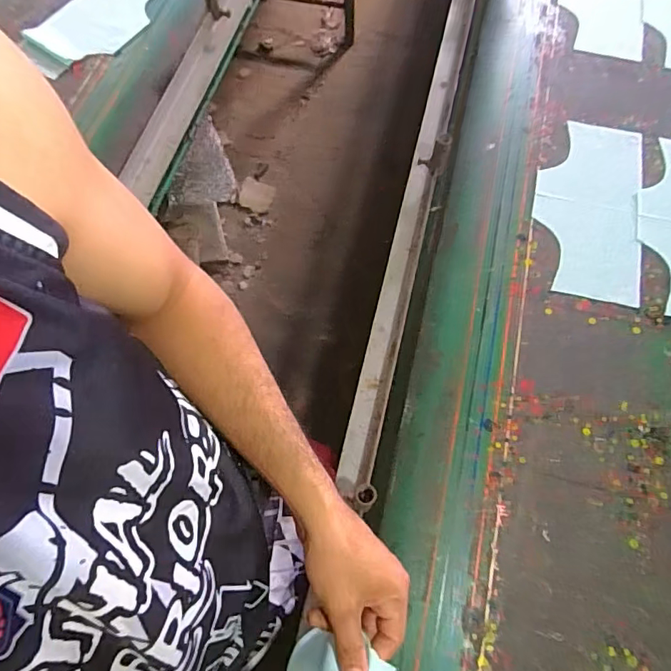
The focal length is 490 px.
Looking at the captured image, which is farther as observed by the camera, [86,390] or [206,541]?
[206,541]

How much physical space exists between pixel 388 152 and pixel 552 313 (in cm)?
136.6

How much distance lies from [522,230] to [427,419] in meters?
0.316

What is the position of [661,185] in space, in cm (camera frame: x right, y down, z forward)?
(49.1, -22.6, 73.3)

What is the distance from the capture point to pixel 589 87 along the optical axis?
0.811 meters

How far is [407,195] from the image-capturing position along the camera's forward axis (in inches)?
28.29

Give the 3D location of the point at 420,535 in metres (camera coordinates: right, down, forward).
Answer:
(0.095, 0.226, 0.547)

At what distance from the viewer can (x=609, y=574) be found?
524mm

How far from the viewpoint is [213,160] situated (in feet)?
5.859

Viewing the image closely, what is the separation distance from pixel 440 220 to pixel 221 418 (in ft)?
1.525

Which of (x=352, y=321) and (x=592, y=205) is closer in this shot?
(x=592, y=205)

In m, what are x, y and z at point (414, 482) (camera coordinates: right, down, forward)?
(0.093, 0.172, 0.570)

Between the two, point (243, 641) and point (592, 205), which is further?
point (592, 205)

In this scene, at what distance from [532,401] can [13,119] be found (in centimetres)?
57.3

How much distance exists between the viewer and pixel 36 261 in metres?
0.208

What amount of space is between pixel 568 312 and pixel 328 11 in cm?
202.5

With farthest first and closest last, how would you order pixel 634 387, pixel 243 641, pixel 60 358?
1. pixel 634 387
2. pixel 243 641
3. pixel 60 358

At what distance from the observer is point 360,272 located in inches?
64.12

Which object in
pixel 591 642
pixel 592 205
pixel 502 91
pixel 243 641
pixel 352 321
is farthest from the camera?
pixel 352 321

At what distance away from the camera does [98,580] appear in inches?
9.14

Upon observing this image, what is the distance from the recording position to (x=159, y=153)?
2.494 ft

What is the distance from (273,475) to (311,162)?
1.612 metres

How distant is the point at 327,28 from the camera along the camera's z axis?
213.1 cm
